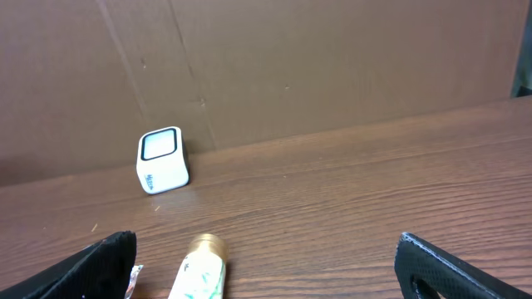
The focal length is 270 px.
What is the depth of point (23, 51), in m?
0.591
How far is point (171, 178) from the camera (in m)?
0.522
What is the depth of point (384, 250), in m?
0.306
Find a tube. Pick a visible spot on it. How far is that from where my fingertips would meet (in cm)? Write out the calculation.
Where the fingertips would meet: at (263, 247), depth ~ 9.5 cm
Tube: at (198, 283), depth ~ 26.2 cm
Ahead = object depth - fingertip depth = 26.2 - 9.5 = 16.7 cm
Right of the fingertips ~ -6.4 cm
Down from the fingertips ~ 9.7 cm
Total distance = sqrt(ahead**2 + right**2 + down**2) = sqrt(16.7**2 + (-6.4)**2 + 9.7**2) = 20.3 cm
